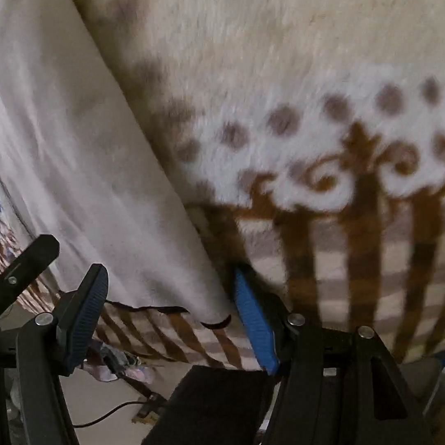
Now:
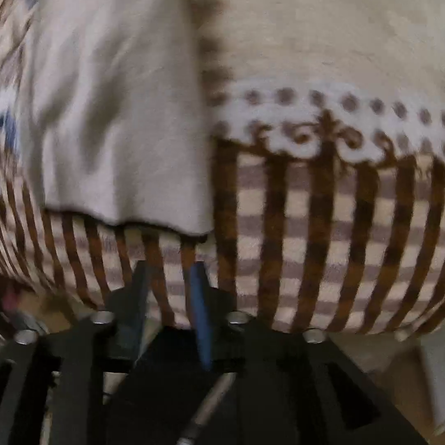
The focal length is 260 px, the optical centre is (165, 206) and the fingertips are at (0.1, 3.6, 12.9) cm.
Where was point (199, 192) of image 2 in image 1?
[199, 283]
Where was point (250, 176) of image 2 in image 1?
[261, 243]
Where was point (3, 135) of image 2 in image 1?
[4, 217]
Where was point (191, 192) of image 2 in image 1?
[192, 285]
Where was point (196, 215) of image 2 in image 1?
[207, 306]
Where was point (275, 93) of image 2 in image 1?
[268, 120]
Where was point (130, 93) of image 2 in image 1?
[71, 187]
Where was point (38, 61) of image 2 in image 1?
out of view
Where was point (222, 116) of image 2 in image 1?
[199, 174]
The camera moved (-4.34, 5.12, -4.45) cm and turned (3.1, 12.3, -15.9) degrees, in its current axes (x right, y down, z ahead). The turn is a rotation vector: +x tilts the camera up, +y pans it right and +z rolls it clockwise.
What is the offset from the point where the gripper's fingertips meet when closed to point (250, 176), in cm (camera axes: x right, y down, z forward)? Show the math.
Same point in image 1: (261, 243)
Lens distortion: small
Without the rotation = (261, 243) rotated by (-3.1, -12.3, 15.9) degrees = (188, 272)
Parallax in y = 272 - 176 = 96 px
Pixels from centre = 272 - 206 = 66 px
Depth = (focal length × move down - pixels from centre × move ahead) / parallax = (260 × 5.12 - 66 × (-4.45)) / 96 = (1331.2 - (-293.7)) / 96 = 1624.9 / 96 = 16.9 cm
Right of the camera ≈ 5.8 cm
Down from the camera ≈ -2.1 cm
Offset = (right, down, depth) - fingertips = (5.8, -2.1, 16.9) - (0.1, 3.6, 12.9) = (5.7, -5.7, 4.0) cm
If I closed now, would that point be between the fingertips? no
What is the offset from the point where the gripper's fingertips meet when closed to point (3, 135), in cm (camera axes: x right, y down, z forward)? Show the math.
Same point in image 1: (4, 217)
Lens distortion: significant, but it mostly cancels in the depth
Without the rotation = (4, 217) rotated by (-3.1, -12.3, 15.9) degrees = (-84, 173)
Parallax in x = -84 - 3 = -87 px
Pixels from centre = -84 - 165 = -249 px
Depth = (focal length × move right - pixels from centre × move ahead) / parallax = (260 × (-4.34) - (-249) × (-4.45)) / (-87) = (-1128.4 - 1108.05) / (-87) = -2236.45 / (-87) = 25.7 cm
Right of the camera ≈ -19.4 cm
Down from the camera ≈ -8.5 cm
Offset = (right, down, depth) - fingertips = (-19.4, -8.5, 25.7) - (0.1, 3.6, 12.9) = (-19.5, -12.1, 12.8) cm
If I closed now, would that point be between the fingertips? no
